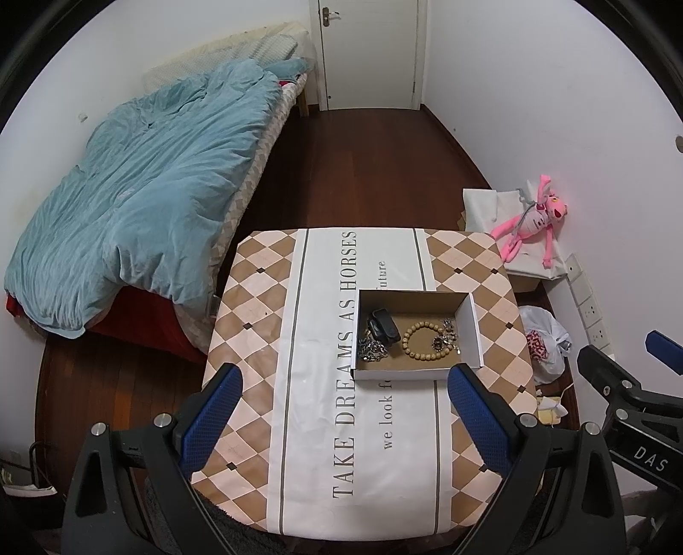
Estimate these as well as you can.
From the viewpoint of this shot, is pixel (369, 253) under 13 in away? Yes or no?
No

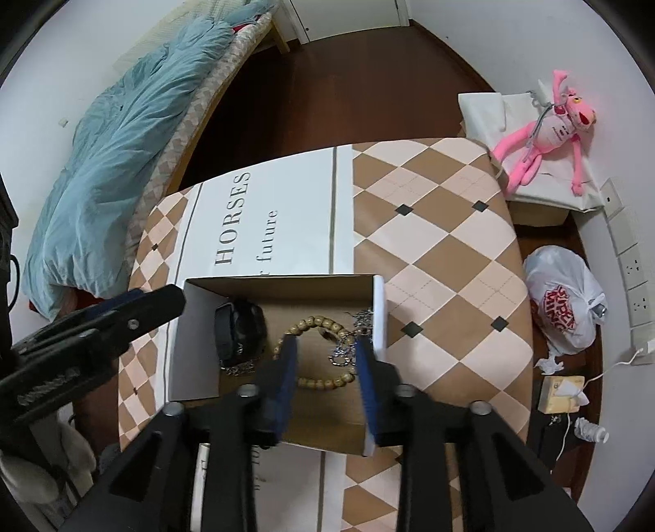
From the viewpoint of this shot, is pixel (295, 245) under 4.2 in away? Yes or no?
No

